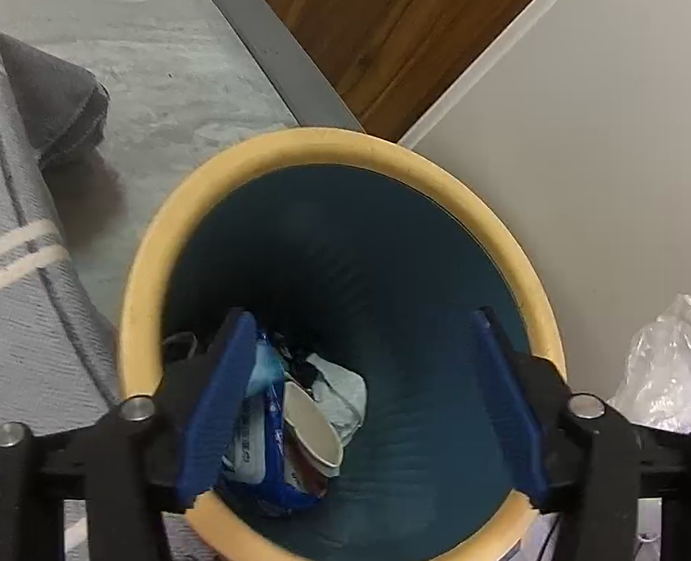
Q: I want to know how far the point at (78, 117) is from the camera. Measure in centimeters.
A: 31.0 cm
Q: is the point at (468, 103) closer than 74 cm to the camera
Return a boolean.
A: true
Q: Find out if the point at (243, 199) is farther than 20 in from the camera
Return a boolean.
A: false
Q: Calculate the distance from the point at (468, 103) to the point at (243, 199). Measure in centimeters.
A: 17.7 cm
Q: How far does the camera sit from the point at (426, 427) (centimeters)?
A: 35.9 cm
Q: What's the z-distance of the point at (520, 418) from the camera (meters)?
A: 0.081 m
